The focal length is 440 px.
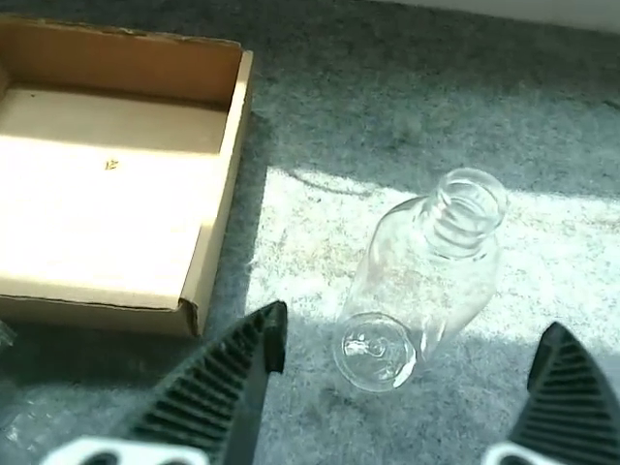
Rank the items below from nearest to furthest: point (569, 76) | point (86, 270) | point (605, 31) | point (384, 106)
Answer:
point (86, 270)
point (384, 106)
point (569, 76)
point (605, 31)

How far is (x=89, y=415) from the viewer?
0.564 ft

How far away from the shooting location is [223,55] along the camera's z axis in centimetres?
24.9

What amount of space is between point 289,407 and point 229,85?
0.186 metres

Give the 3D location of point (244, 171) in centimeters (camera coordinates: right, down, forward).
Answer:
(-4.4, -3.5, 24.9)

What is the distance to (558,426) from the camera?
81 millimetres

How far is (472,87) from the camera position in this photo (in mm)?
313

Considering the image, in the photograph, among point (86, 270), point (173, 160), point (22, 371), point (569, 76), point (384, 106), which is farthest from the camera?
point (569, 76)

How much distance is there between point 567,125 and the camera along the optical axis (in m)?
0.302

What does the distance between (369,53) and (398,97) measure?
49 millimetres

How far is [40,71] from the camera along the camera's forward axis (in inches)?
10.23

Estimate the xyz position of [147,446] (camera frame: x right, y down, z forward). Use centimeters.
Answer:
(-3.0, 3.7, 7.6)

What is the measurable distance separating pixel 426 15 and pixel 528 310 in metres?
0.260

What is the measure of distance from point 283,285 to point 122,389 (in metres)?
0.081

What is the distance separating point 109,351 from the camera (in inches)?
7.33

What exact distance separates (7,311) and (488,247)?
0.227 metres

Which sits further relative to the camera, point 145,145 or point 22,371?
point 145,145

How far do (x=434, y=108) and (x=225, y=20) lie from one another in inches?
6.57

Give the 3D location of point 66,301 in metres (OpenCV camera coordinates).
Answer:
(-0.092, 0.025, 0.159)

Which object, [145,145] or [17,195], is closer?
[17,195]

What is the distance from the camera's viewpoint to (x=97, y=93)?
266 mm

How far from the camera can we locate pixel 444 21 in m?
0.357

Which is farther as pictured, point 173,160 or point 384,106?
point 384,106
